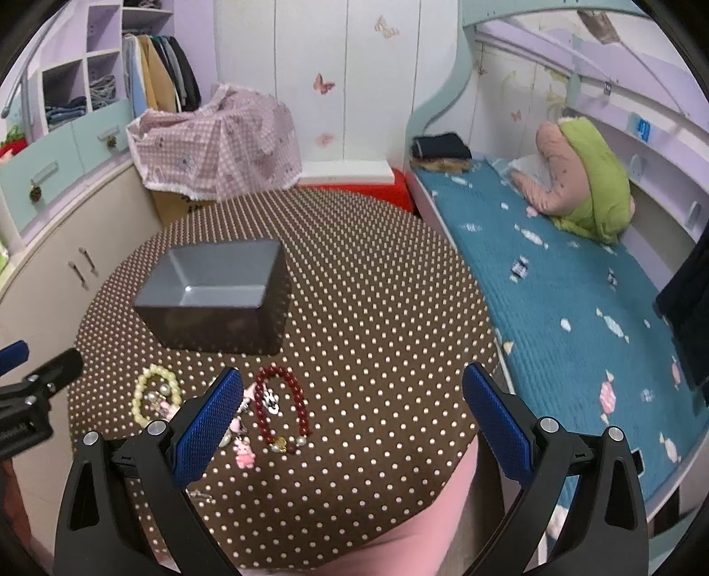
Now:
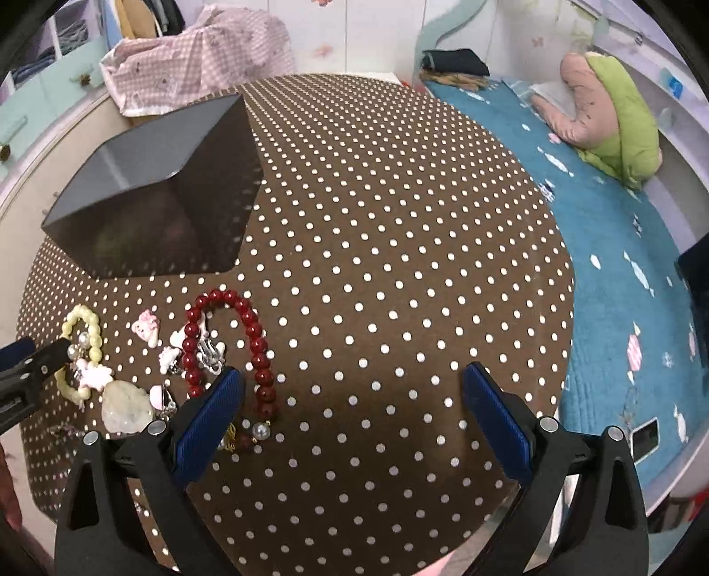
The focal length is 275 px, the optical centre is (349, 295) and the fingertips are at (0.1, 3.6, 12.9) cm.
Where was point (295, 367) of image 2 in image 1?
[320, 409]
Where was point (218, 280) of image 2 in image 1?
[270, 360]
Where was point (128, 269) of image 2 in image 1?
[197, 345]
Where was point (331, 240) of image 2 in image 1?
[338, 339]
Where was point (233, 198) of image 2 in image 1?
[275, 307]
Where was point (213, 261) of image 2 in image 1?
[266, 347]
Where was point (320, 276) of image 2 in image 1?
[332, 360]
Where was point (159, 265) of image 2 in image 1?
[225, 346]
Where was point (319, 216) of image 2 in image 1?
[330, 324]
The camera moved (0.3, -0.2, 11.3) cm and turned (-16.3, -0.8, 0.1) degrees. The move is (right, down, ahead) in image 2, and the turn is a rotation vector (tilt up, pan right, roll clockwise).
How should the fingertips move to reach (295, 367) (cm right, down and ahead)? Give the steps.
Same point in image 1: (320, 409)
Lens distortion: too large to triangulate
Estimated depth ~ 11.9 cm
Right of the camera ~ -2.4 cm
Down from the camera ~ 3.3 cm
From the fingertips = (right, down, depth) - fingertips = (-2.4, 3.3, 11.9) - (0.1, 3.6, 12.9) = (-2.5, -0.3, -1.0) cm
Would the fingertips close on that exact spot? maybe
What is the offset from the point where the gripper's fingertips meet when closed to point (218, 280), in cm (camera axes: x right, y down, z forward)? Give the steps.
Same point in image 1: (270, 360)
Lens distortion: too large to triangulate
Estimated depth ~ 14.3 cm
Right of the camera ~ -7.4 cm
Down from the camera ~ -0.8 cm
From the fingertips = (right, down, depth) - fingertips = (-7.4, -0.8, 14.3) - (0.1, 3.6, 12.9) = (-7.5, -4.4, 1.4) cm
Would the fingertips close on that exact spot? no
